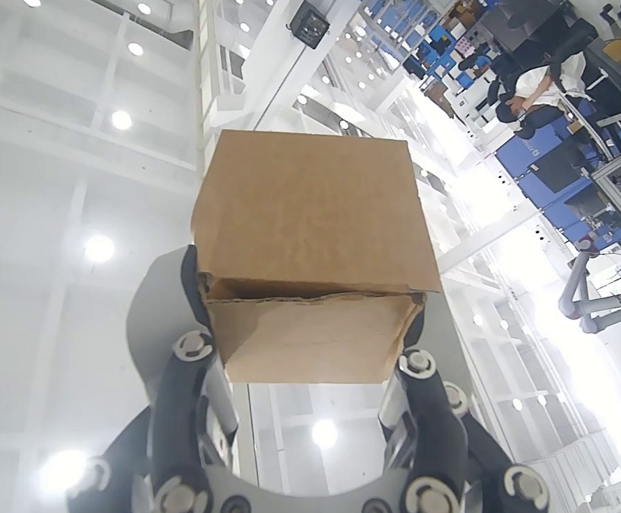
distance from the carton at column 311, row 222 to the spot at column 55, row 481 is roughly 7.00 m
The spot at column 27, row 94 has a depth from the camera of 5.98 m.
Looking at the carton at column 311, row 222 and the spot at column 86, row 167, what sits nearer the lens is the carton at column 311, row 222.
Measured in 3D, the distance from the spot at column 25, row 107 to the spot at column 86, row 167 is 1.40 m.
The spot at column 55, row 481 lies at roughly 4.65 m from the camera.
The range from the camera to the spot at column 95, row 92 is 6.80 m.
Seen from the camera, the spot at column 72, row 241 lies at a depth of 5.81 m.
